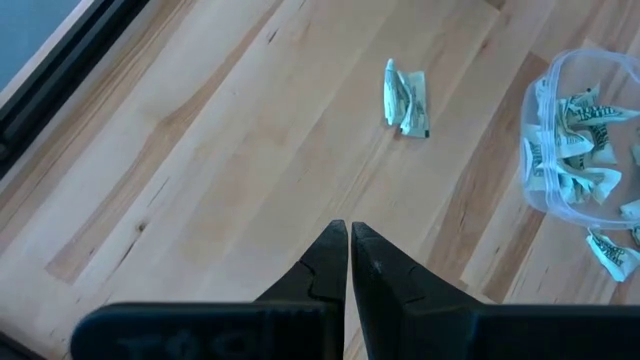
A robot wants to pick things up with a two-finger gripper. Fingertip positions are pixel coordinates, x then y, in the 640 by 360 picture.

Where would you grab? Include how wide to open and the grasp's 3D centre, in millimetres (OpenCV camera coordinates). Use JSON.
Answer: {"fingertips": [[362, 98], [445, 104]], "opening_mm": 78, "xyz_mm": [75, -75, 295]}

